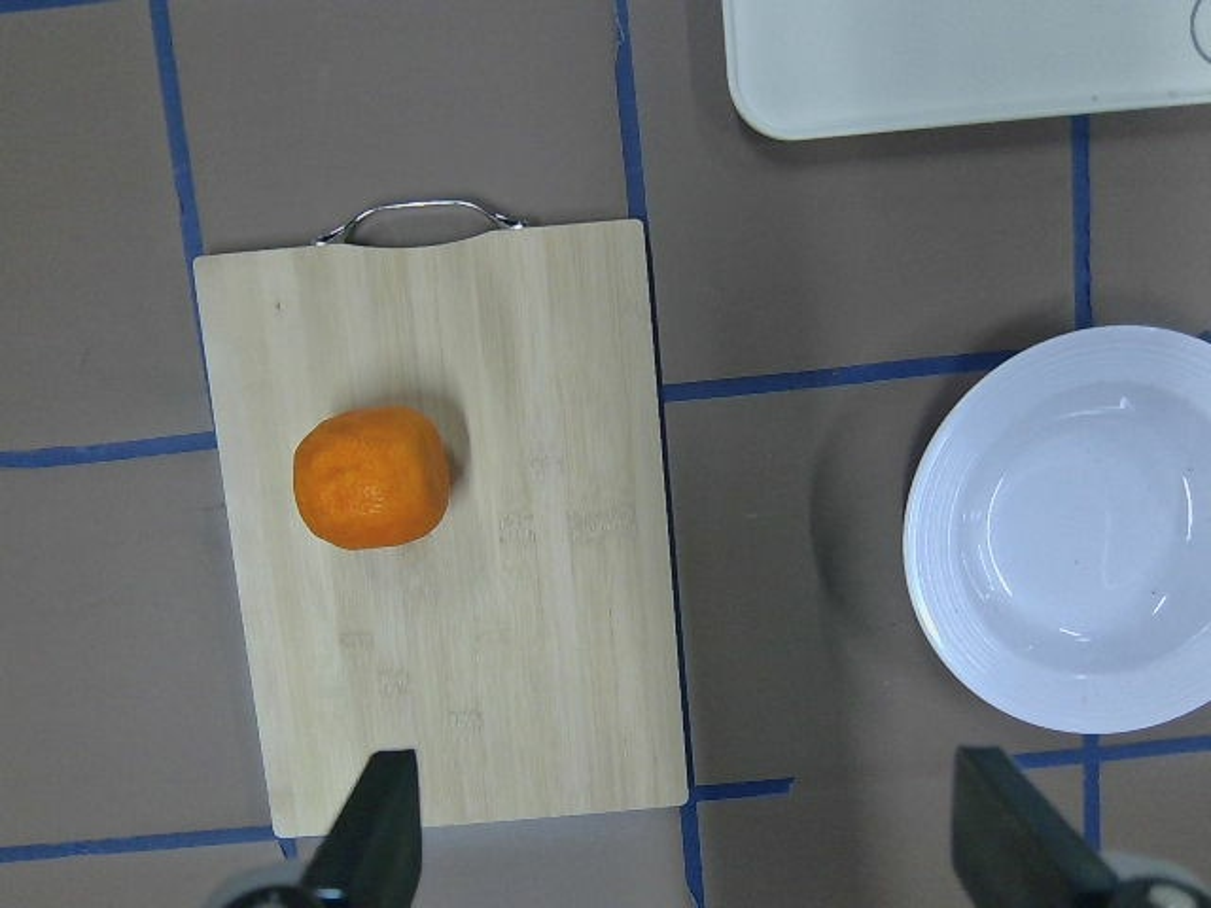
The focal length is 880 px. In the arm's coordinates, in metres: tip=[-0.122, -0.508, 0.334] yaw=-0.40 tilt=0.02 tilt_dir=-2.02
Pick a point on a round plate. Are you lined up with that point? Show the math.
Round plate: at (1056, 521)
Where the gripper would land: (633, 483)
Offset right in the image ≈ 0.242 m
Offset up in the image ≈ -0.026 m
Image right, in the arm's axes = (cos(yaw), sin(yaw)) = (cos(-0.40), sin(-0.40)) = (0.921, -0.389)
Image up, in the arm's axes = (-sin(yaw), cos(yaw)) = (0.389, 0.921)
Move = offset right · image right + offset up · image up = 0.242 · (0.921, -0.389) + (-0.026) · (0.389, 0.921) = (0.213, -0.118) m
New position = tip + move = (-0.122, -0.508) + (0.213, -0.118) = (0.091, -0.626) m
Distance to move = √(0.213² + (-0.118)²) = 0.244 m
Lined up (within 0.02 m)? 0.244 ≥ 0.02, so no
